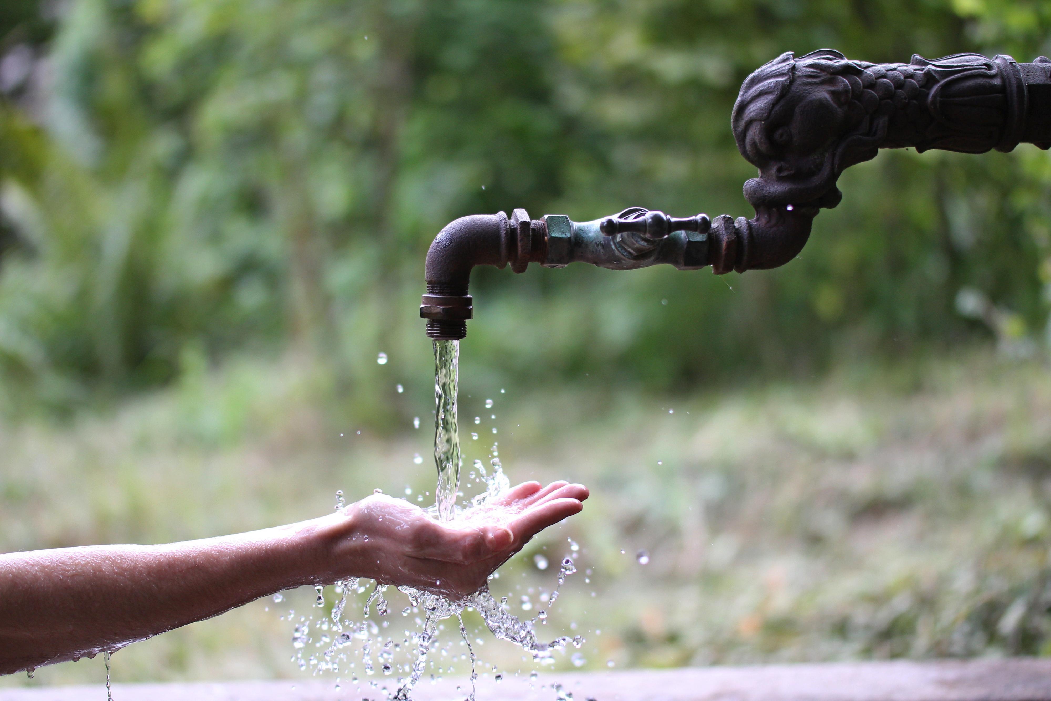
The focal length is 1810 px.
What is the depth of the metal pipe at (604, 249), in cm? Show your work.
Edges: (421, 301), (817, 211)
True size ≈ 25.6 cm
Apparent size = √((817 - 421)² + (301 - 211)²) = 406 px
Depth = focal length · true size / apparent size = 1810 · 25.6 / 406 = 114.1 cm
